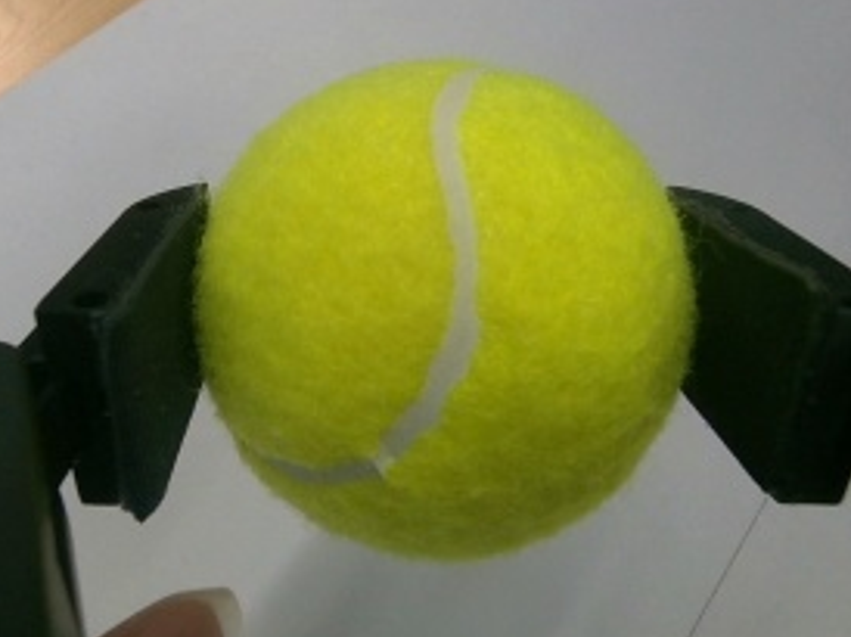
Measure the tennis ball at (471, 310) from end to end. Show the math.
Real size ≈ 6.9 cm
Edge pixels: (197, 310), (694, 310)
Apparent size = 694 - 197 = 497 px
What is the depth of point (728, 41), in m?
0.29
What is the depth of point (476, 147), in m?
0.08
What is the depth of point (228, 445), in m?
0.20
